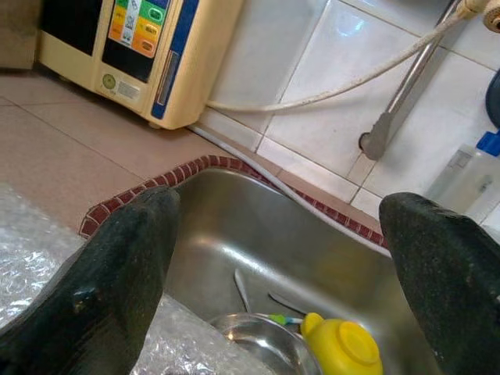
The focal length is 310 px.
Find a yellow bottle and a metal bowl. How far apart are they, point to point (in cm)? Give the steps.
Yellow bottle: pixel (346, 351), depth ~ 38.9 cm
Metal bowl: pixel (282, 351), depth ~ 40.7 cm
Gap in the image plane ~ 7.9 cm
Depth gap = 40.7 - 38.9 = 1.8 cm
Straight-line distance = sqrt(gap in the image plane**2 + depth gap**2) = sqrt(7.9**2 + 1.8**2) = 8.1 cm
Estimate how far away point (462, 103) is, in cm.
47.5
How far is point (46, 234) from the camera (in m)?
0.161
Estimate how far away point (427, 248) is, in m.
0.076
